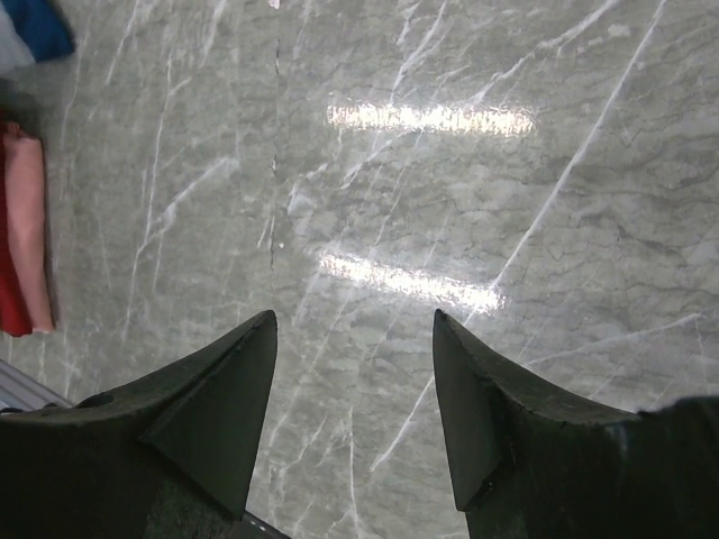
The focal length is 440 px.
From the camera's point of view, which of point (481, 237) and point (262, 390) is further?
point (481, 237)

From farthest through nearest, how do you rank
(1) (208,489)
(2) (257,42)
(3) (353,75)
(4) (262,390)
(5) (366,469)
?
1. (5) (366,469)
2. (2) (257,42)
3. (3) (353,75)
4. (4) (262,390)
5. (1) (208,489)

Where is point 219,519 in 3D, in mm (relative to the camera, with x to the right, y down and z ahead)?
(-32, 54, 94)

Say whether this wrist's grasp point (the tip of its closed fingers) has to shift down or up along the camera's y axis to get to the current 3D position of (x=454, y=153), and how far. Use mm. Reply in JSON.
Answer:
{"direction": "up", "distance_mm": 81}

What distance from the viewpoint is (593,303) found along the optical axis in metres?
0.22

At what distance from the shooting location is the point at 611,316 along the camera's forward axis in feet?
0.72

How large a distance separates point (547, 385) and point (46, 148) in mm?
539

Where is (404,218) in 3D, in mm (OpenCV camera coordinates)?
(22, -29, 266)

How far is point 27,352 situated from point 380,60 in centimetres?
59.8

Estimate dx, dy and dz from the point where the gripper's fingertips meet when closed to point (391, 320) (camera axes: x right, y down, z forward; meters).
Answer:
(0.020, 0.016, 0.134)

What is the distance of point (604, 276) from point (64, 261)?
1.700 feet

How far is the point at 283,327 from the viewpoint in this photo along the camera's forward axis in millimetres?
332

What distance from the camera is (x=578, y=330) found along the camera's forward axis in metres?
0.23

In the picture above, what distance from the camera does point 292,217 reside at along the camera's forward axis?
0.31 m

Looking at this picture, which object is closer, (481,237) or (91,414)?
(91,414)

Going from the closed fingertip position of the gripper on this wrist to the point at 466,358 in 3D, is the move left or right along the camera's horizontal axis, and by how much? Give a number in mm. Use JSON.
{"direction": "right", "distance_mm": 28}

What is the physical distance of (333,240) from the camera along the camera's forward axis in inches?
11.61

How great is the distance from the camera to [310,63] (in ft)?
0.91

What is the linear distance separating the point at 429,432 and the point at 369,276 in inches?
4.27

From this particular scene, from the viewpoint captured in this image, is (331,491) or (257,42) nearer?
(257,42)

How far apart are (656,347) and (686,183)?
0.08m

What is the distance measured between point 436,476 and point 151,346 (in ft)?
0.97

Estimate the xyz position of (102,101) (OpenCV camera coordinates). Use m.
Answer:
(-0.237, -0.148, 0.391)

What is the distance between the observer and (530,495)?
0.200 ft

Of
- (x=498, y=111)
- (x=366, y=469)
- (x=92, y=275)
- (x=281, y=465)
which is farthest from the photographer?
(x=92, y=275)

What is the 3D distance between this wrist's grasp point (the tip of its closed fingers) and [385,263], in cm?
13.1

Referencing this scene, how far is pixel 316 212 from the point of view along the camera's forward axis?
0.976ft
